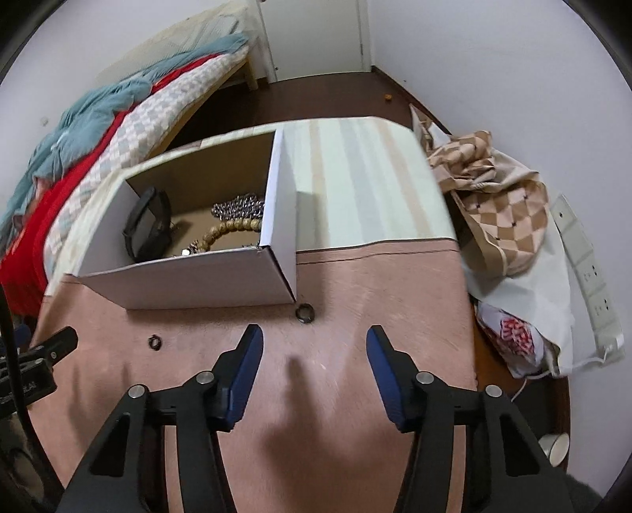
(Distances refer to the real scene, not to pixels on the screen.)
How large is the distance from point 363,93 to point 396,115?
0.400 metres

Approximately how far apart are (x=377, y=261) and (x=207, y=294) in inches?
4.90

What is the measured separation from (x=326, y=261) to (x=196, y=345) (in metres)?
0.119

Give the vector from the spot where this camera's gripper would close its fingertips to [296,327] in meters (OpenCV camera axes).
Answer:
(-0.013, 0.004, 0.033)

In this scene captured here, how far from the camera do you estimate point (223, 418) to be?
62mm

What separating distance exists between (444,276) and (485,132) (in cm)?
58.4

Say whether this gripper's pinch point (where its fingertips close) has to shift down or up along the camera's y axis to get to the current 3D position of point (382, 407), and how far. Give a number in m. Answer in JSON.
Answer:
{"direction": "down", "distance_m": 0.049}

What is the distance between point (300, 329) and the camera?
0.161 m

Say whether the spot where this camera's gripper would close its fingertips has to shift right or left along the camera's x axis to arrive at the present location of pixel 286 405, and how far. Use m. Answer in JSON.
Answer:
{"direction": "left", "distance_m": 0.019}

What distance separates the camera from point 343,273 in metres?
0.178

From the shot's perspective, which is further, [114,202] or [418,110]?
[418,110]

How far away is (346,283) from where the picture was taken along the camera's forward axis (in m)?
0.173

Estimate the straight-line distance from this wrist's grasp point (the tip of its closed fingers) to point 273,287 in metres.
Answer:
0.040

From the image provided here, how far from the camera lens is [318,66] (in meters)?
1.604

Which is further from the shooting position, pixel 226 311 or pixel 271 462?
pixel 226 311

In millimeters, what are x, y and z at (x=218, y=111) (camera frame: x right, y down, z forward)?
(-738, -1210, 1490)

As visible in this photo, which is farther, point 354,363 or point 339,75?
point 339,75

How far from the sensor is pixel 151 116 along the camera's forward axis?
504 mm

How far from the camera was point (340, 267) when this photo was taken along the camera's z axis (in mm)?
180

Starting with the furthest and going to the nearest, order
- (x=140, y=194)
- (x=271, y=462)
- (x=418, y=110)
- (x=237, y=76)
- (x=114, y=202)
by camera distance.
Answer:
(x=237, y=76) > (x=418, y=110) > (x=140, y=194) > (x=114, y=202) > (x=271, y=462)

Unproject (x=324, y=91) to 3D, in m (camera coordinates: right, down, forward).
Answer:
(0.072, -1.266, 1.413)

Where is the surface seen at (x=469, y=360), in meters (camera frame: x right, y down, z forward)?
(0.105, 0.063, 0.133)

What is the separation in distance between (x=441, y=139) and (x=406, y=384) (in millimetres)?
802

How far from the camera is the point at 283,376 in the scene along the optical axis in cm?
14.6

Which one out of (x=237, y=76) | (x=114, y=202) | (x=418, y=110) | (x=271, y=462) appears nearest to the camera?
(x=271, y=462)

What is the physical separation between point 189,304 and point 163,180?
13.0 centimetres

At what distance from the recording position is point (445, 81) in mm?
733
